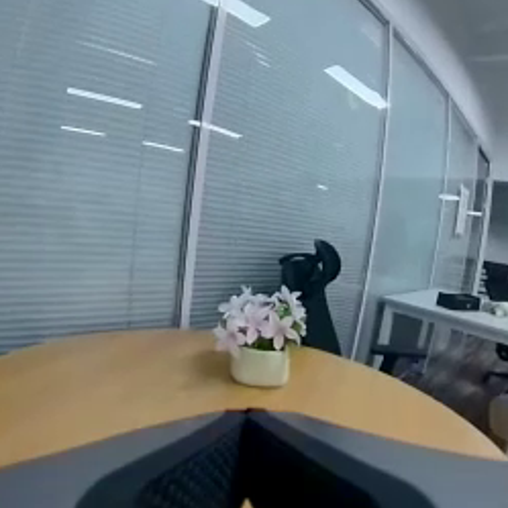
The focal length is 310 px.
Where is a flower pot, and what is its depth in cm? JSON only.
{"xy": [260, 368], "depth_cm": 60.4}
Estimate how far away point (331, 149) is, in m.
1.250
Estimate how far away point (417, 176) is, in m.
1.807
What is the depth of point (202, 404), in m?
0.518
